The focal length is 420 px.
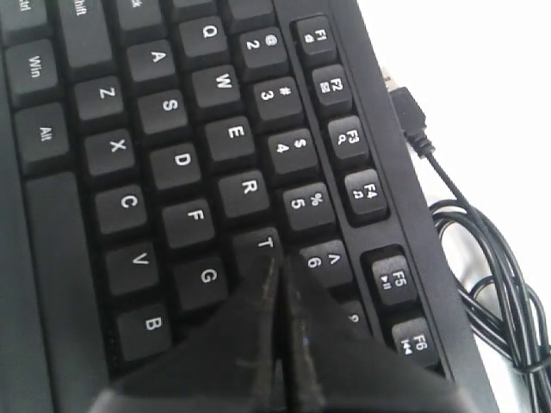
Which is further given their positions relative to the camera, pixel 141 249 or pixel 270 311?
pixel 141 249

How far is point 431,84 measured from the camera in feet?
0.568

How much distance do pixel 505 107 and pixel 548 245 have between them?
0.057 m

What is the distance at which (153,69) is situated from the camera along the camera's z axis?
5.60 inches

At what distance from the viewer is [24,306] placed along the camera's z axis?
0.127 meters

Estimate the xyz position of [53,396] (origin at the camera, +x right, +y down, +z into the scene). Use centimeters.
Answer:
(-6.2, 5.8, 12.1)

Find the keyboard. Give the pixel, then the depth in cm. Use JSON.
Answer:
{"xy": [176, 163], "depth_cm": 13.5}

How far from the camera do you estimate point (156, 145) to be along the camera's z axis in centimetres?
13.8

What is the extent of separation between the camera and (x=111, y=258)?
128 mm

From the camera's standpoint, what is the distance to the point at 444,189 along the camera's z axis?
0.160 metres

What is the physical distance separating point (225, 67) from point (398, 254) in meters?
0.083

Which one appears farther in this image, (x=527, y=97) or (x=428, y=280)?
(x=527, y=97)

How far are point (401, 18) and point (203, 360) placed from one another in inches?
6.45

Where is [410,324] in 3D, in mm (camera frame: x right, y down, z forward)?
(40, 40, 127)

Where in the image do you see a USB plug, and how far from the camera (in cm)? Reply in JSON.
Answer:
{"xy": [405, 107], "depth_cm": 16.0}

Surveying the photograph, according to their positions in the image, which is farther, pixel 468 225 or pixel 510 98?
pixel 510 98

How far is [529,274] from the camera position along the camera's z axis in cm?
15.8

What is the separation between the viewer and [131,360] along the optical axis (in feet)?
0.402

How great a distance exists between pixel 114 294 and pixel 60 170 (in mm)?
43
